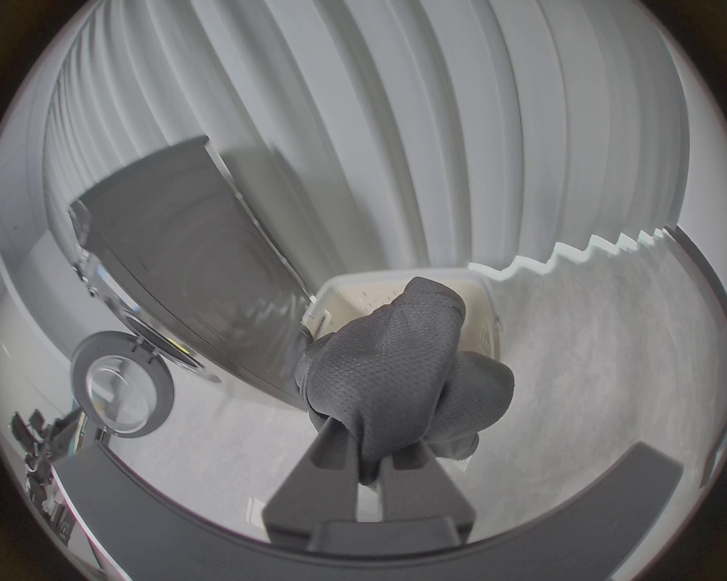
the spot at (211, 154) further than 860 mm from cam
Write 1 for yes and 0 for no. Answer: 0
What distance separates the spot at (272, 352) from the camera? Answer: It's roughly 525 mm from the lens.
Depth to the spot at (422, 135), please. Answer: Approximately 453 mm.
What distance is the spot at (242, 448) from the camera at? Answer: The spot at (242, 448) sits about 579 mm away.
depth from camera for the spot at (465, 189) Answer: Somewhere near 559 mm.
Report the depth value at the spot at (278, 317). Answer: Looks like 576 mm.
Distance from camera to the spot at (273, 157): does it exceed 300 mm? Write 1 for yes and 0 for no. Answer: 1
